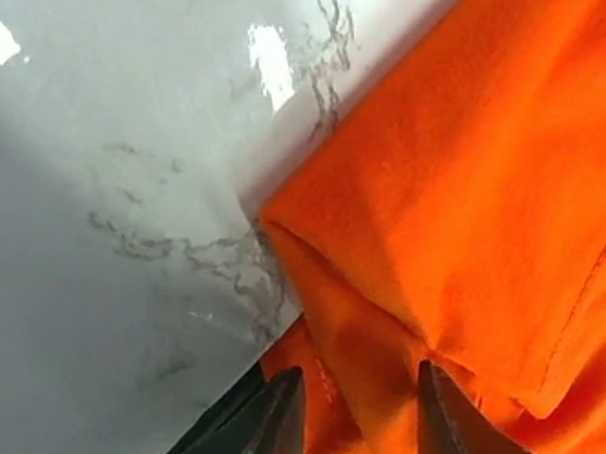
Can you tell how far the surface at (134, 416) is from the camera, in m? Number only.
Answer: 0.117
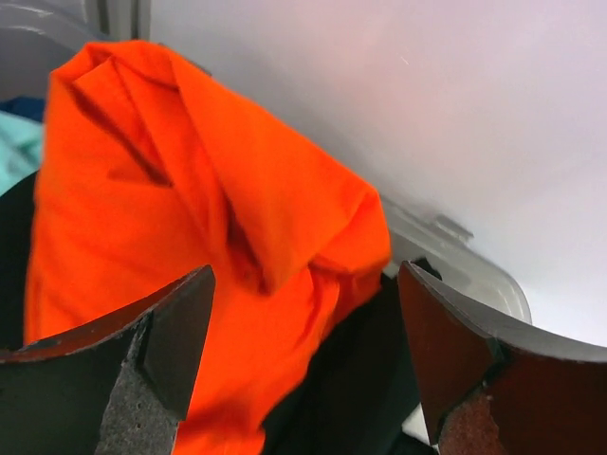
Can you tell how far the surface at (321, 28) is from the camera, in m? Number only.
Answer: 0.201
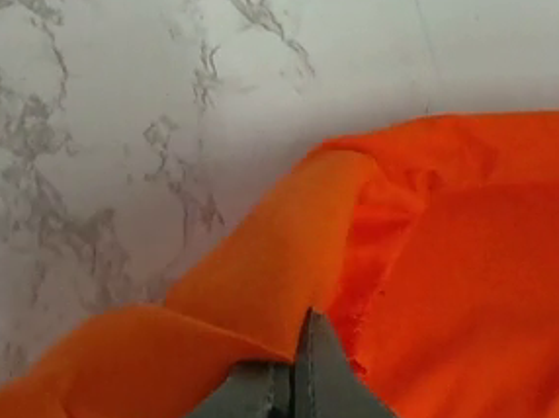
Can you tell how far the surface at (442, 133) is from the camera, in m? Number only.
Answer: 0.273
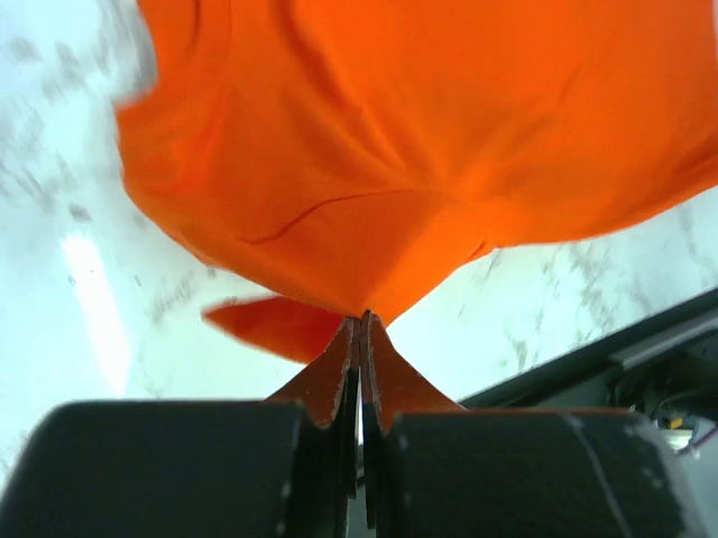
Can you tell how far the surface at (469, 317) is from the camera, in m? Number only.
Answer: 0.382
